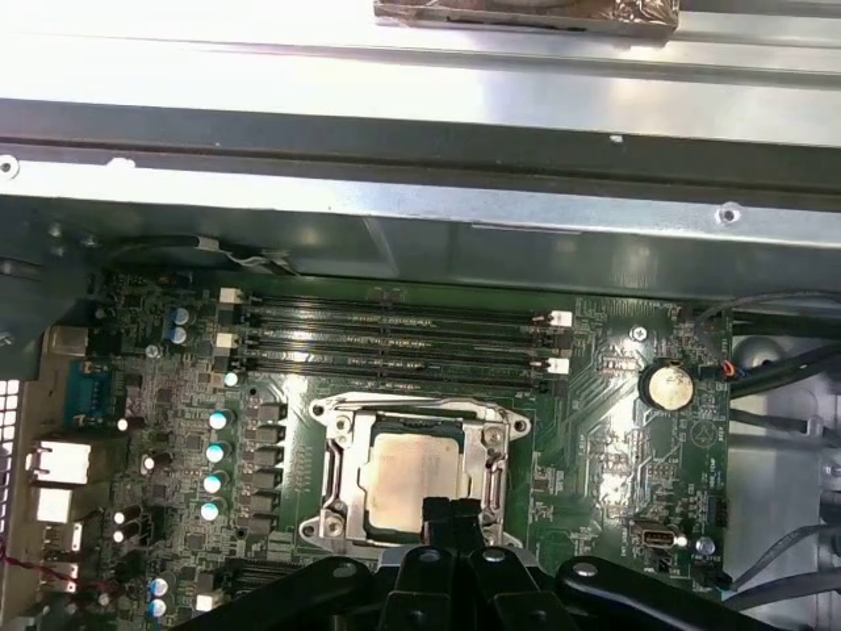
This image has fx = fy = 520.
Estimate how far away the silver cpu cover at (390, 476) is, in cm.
23.6
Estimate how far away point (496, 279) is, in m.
0.23
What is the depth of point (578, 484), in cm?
23.9
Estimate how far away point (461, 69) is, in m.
0.28
